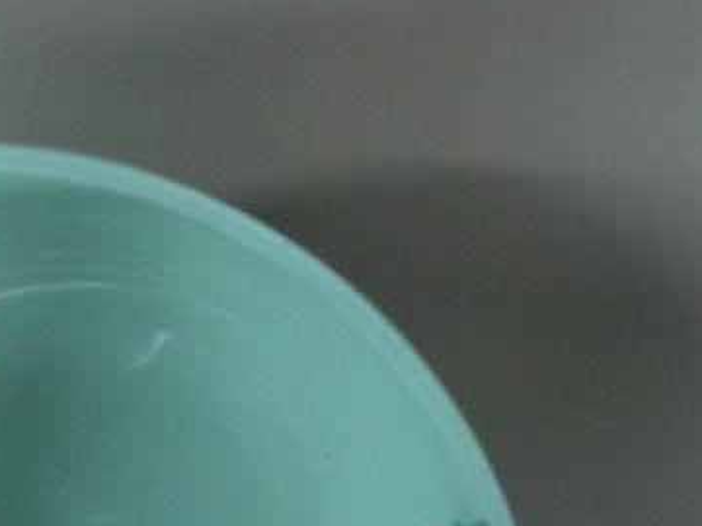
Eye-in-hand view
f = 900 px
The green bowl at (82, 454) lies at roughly 7.2 inches from the camera.
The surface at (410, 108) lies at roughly 7.0 inches from the camera.
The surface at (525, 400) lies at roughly 7.2 inches from the camera.
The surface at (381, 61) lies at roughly 6.9 inches from the camera.
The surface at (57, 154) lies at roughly 6.1 inches from the camera.
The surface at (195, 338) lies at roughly 7.0 inches from the camera.
